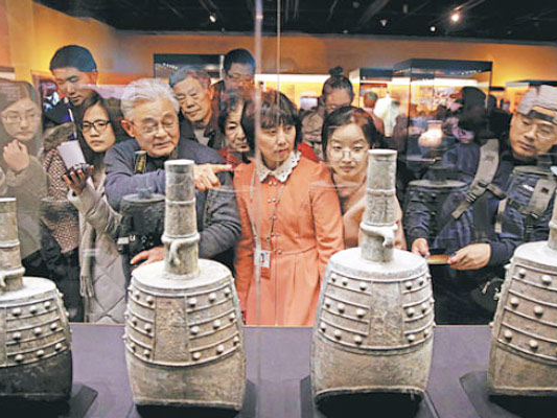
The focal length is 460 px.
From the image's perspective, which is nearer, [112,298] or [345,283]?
[345,283]

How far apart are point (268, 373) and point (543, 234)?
4.15ft

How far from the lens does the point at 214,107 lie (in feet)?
5.95

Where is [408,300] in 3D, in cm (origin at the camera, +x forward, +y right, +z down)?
(118, 33, 24)

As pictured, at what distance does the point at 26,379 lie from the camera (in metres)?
1.23

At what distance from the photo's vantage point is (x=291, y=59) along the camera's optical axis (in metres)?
1.79

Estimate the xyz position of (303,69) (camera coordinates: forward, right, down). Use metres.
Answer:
(1.80, 0.10, -0.55)

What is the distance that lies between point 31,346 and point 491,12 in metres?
1.81

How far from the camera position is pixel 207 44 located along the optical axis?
5.80 feet

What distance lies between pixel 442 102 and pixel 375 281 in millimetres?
915

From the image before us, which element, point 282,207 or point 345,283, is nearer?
point 345,283

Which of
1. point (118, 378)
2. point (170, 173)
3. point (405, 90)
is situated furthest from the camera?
point (405, 90)

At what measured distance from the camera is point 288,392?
141 cm

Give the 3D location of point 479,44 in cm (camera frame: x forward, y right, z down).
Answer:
(165, 72, -59)

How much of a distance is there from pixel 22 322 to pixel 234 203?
904 millimetres

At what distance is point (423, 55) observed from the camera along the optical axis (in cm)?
175

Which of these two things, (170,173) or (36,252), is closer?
(170,173)

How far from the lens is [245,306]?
200 cm

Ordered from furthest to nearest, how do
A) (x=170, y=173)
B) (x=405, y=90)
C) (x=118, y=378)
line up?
(x=405, y=90) > (x=118, y=378) > (x=170, y=173)

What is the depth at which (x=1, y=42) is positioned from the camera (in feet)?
6.12

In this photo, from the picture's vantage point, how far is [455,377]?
147 cm

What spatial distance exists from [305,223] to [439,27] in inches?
36.1

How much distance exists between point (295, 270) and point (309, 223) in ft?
0.72
